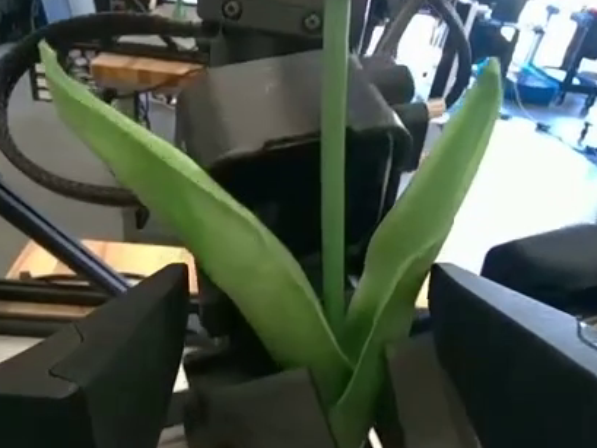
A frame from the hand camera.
farther one between the point at x=540, y=121 and the point at x=418, y=388 - the point at x=540, y=121
